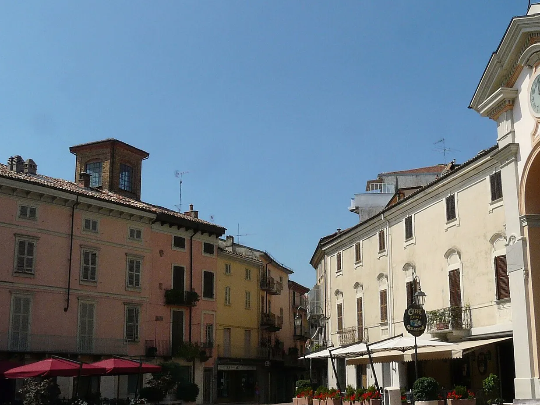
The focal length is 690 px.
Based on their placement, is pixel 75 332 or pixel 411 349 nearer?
pixel 411 349

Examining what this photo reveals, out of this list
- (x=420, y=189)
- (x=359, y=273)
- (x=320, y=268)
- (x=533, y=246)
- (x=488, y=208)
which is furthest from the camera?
(x=320, y=268)

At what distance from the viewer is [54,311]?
35.4m

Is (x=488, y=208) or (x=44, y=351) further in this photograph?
(x=44, y=351)

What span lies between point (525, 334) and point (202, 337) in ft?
84.7

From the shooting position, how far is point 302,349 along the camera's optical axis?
66.9 m

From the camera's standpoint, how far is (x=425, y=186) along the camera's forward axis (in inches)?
1234

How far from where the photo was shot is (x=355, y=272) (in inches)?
1559

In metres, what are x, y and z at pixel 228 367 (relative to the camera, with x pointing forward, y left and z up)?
(48.08, 2.86, -11.51)

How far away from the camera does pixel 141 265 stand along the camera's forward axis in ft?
134

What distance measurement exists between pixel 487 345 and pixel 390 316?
394 inches

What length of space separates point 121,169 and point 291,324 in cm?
2576

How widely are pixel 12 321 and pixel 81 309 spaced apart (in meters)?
4.09

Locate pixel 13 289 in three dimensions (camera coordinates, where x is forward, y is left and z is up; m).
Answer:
(33.77, 12.38, -4.21)

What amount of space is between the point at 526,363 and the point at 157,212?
83.1 feet

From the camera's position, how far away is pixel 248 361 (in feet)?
166

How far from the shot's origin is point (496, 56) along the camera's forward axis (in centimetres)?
2462

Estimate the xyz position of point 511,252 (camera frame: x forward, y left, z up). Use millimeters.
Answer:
(23487, -8359, -1724)

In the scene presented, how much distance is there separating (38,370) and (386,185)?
3117cm

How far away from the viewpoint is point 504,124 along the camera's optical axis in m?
24.7

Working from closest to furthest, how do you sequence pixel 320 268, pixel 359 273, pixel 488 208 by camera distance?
pixel 488 208
pixel 359 273
pixel 320 268

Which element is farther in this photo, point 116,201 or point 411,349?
point 116,201

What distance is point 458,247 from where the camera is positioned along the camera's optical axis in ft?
94.4
